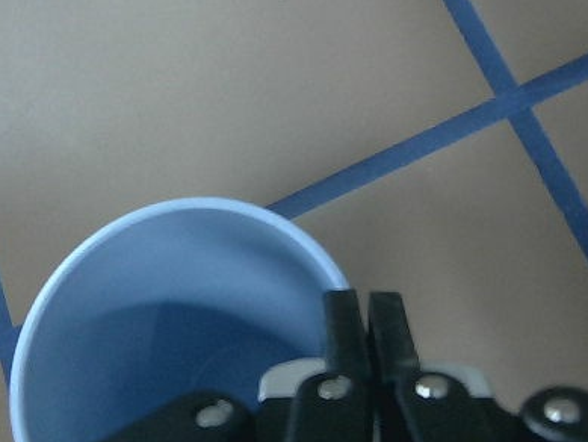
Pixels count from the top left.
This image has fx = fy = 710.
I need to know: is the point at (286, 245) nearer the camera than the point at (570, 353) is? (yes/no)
yes
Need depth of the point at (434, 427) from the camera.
4.1 inches
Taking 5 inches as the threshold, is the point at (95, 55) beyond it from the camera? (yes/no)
yes
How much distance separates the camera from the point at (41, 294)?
7.0 inches
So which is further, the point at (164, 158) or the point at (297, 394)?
the point at (164, 158)
